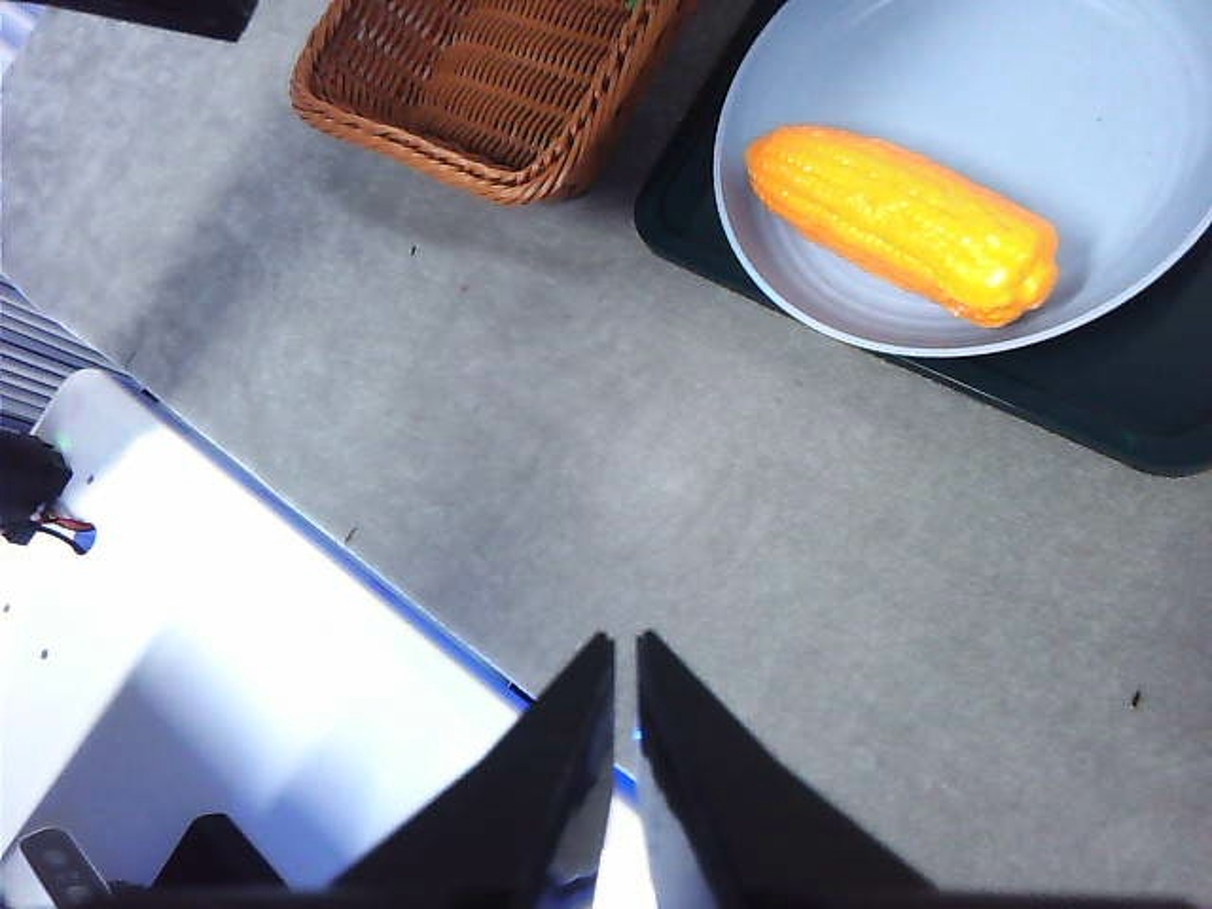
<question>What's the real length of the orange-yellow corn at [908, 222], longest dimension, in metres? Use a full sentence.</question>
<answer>In real life, the orange-yellow corn at [908, 222] is about 0.135 m long.</answer>
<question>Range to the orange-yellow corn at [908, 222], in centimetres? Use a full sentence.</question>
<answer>Along the camera's viewing axis, the orange-yellow corn at [908, 222] is 31.5 cm out.</answer>
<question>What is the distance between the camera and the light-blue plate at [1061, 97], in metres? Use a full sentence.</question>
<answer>The distance between the lens and the light-blue plate at [1061, 97] is 0.343 m.</answer>
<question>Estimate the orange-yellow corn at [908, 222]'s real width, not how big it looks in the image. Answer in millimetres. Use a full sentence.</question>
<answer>Edge to edge, the orange-yellow corn at [908, 222] spans 47 mm.</answer>
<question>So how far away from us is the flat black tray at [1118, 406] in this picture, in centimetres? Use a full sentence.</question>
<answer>The flat black tray at [1118, 406] has a depth from the camera of 30.9 cm.</answer>
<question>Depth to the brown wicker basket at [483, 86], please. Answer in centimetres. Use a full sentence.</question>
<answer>Seen from the camera, the brown wicker basket at [483, 86] lies at a depth of 46.6 cm.</answer>
